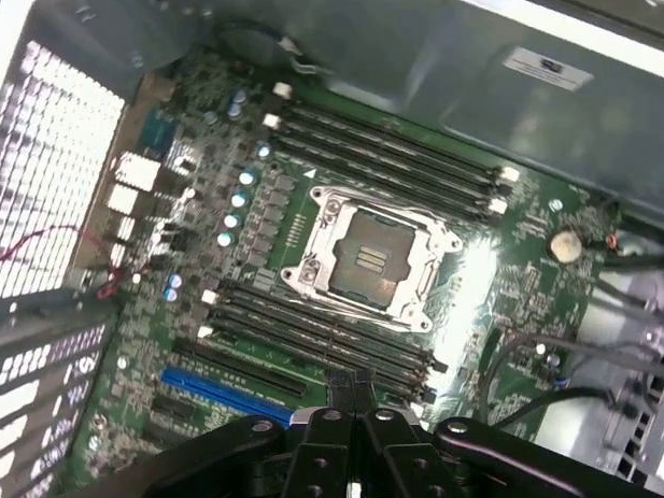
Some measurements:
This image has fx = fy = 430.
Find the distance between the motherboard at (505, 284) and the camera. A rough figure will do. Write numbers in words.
Twenty-seven centimetres
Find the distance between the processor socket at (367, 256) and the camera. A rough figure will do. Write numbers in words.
Twenty-seven centimetres
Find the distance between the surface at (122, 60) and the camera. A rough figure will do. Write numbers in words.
Twenty-one centimetres
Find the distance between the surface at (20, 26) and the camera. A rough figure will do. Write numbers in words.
Fourteen centimetres
